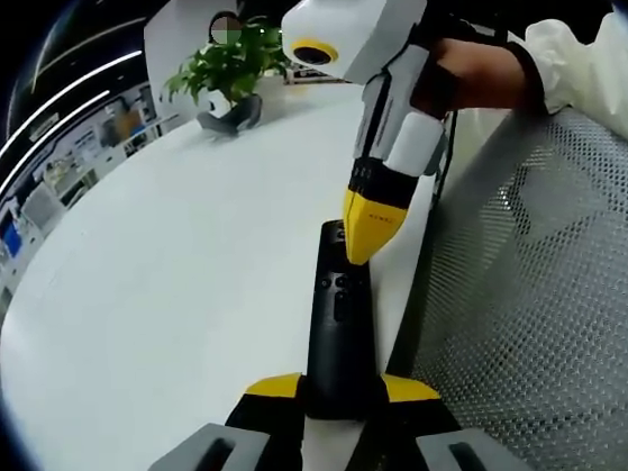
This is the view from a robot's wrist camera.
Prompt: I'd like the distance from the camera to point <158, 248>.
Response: The depth is 0.241 metres.

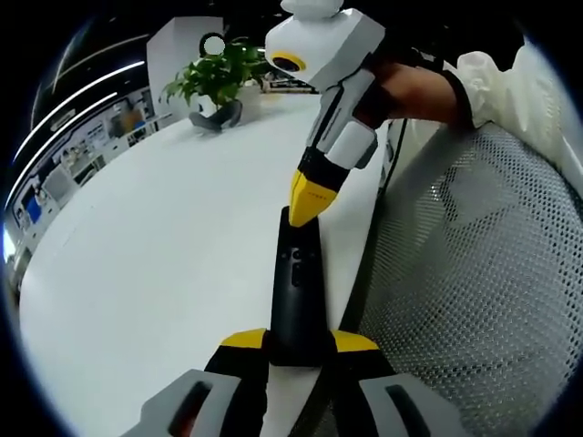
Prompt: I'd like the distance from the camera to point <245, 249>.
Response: The depth is 0.184 metres.

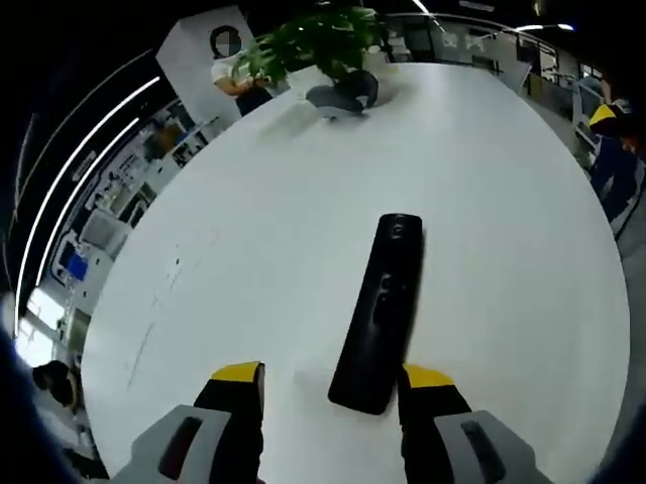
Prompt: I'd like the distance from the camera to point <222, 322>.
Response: The depth is 0.189 metres.

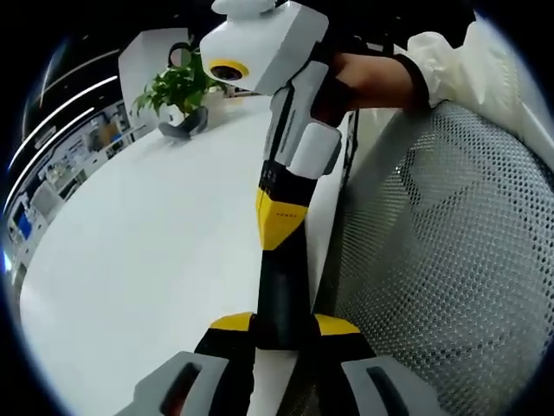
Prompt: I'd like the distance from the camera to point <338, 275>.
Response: The depth is 0.155 metres.

